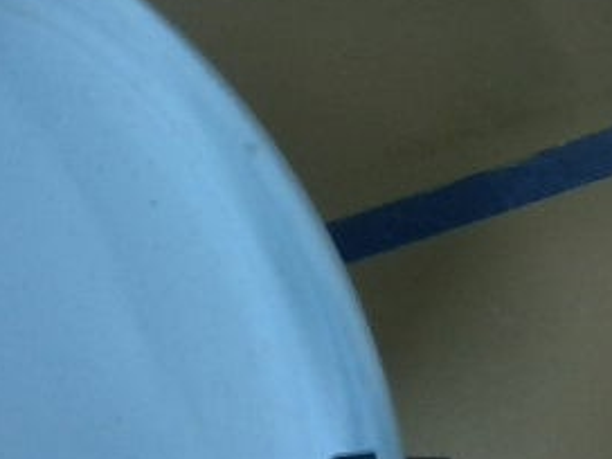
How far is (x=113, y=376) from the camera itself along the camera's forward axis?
20.9 cm

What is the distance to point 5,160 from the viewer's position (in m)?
0.201

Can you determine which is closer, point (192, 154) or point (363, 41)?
point (192, 154)

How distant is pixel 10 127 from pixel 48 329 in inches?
1.60

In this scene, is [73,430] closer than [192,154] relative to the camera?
No

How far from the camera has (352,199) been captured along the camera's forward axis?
222mm

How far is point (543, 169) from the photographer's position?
0.217m

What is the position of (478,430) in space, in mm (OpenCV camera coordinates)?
(37, 44, 231)

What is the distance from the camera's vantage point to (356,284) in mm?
227

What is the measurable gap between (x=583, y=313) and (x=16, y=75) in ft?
0.411

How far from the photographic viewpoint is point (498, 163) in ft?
0.712

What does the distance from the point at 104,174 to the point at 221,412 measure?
0.165ft

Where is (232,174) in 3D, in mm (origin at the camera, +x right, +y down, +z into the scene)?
(-13, -10, 189)

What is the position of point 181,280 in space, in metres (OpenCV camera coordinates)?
(-0.024, 0.009, 0.199)

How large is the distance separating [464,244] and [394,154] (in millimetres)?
24

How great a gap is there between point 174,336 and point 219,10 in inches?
2.65

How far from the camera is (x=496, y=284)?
0.223 metres

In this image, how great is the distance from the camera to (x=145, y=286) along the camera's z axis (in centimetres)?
20.3

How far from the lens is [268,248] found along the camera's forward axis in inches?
7.40

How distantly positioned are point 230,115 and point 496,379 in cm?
8.8
